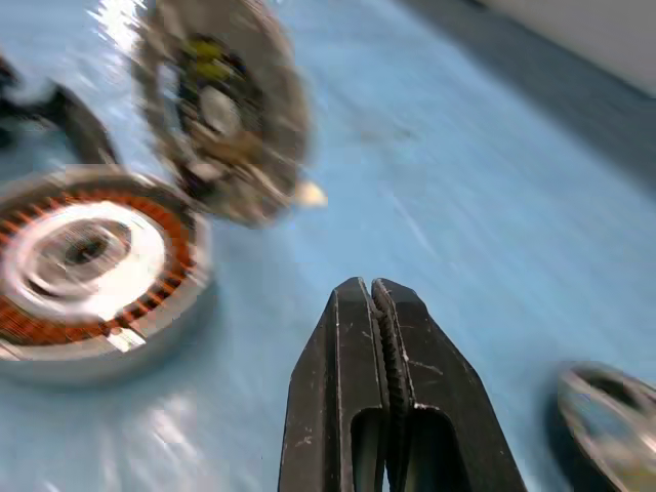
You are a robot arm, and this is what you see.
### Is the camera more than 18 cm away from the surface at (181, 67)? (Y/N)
N.

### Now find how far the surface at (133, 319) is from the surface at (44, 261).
4.4 cm.

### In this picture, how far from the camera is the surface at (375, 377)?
6.5 cm.

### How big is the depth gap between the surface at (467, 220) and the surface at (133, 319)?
12.7 cm.

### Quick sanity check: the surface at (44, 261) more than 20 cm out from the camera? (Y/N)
N.

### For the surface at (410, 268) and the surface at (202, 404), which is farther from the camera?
The surface at (410, 268).

